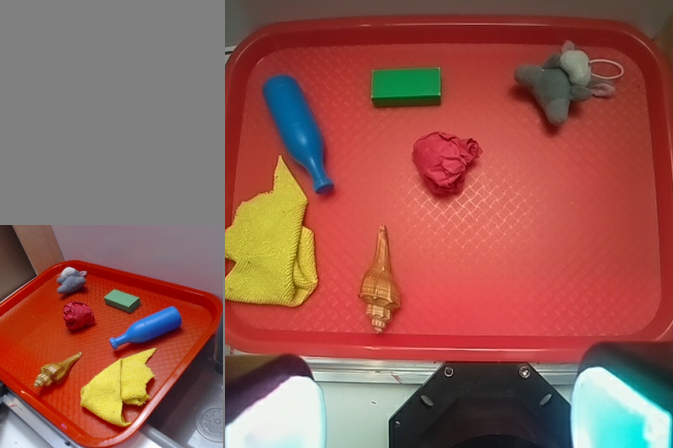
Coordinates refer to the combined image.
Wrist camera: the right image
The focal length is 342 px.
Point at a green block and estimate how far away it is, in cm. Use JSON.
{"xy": [407, 86], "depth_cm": 30.7}
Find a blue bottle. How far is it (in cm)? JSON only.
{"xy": [296, 130], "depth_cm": 29.3}
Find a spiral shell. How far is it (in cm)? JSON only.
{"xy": [379, 282], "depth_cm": 27.9}
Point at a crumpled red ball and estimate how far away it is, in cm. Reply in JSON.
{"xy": [446, 159], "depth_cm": 27.2}
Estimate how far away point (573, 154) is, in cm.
30.8
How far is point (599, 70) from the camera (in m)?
0.31
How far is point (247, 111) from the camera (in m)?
0.32
